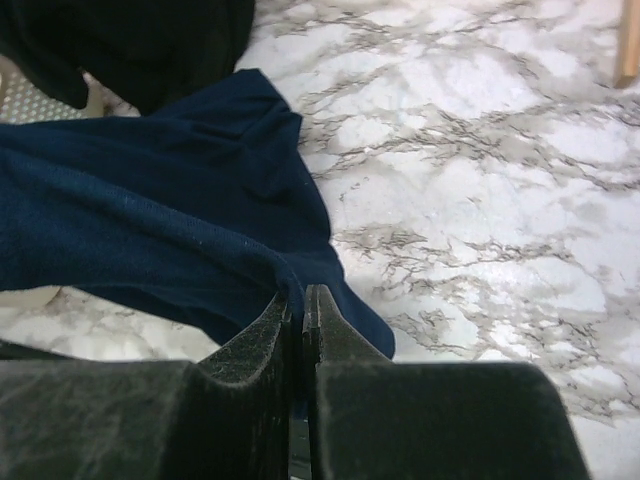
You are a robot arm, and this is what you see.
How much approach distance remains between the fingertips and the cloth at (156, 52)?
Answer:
Around 39.3 centimetres to go.
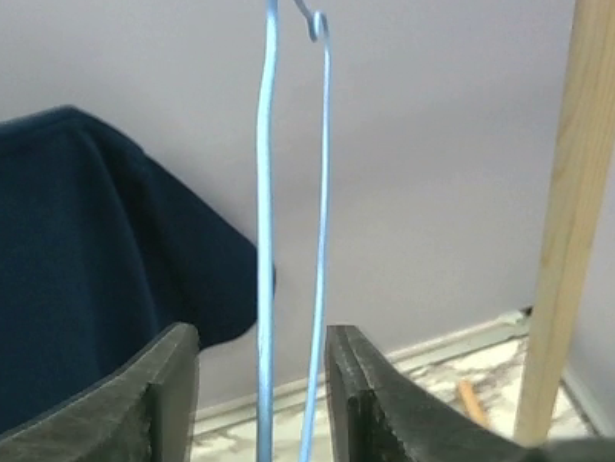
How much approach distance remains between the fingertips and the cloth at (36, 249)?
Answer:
Around 14.5 centimetres to go.
